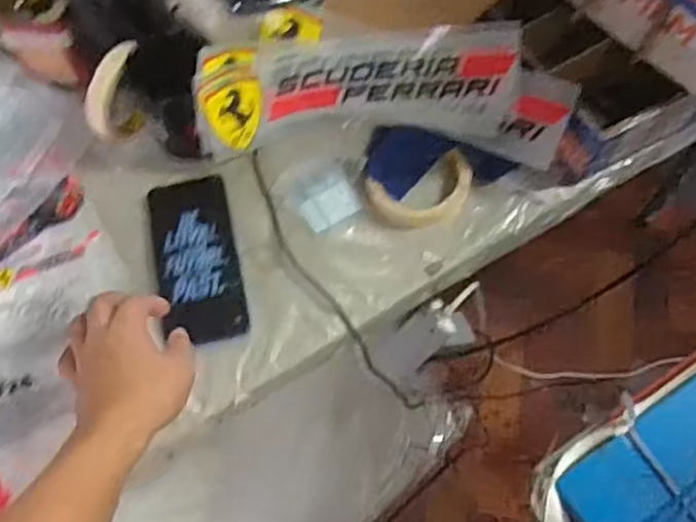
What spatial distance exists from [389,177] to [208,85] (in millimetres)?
185

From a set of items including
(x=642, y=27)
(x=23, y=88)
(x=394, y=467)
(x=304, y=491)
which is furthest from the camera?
(x=394, y=467)

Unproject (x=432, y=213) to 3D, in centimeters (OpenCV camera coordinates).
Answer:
(7.9, -4.5, 65.3)

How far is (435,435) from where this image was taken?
1290 mm

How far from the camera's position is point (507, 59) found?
2.098ft

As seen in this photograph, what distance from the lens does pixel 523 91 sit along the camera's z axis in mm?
622

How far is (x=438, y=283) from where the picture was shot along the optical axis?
650mm

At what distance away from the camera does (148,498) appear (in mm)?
822

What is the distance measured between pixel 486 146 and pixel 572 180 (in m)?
0.090

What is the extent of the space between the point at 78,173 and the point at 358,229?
286 millimetres

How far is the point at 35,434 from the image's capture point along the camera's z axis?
1.883 ft

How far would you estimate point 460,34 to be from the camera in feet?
2.149

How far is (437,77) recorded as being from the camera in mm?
668

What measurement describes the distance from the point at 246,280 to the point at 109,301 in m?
0.126

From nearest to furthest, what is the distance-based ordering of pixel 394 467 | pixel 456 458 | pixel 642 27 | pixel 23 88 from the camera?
pixel 642 27, pixel 23 88, pixel 394 467, pixel 456 458

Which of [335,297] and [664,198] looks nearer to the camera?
[335,297]

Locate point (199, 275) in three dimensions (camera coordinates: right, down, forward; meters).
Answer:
(-0.134, 0.014, 0.631)

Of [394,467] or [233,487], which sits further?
[394,467]

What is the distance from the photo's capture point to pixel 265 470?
0.846m

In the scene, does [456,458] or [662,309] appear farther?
[662,309]

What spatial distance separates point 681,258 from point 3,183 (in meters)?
1.281

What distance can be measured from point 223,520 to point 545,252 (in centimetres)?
93.8

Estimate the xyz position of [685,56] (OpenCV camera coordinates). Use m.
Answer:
(0.281, -0.171, 0.580)
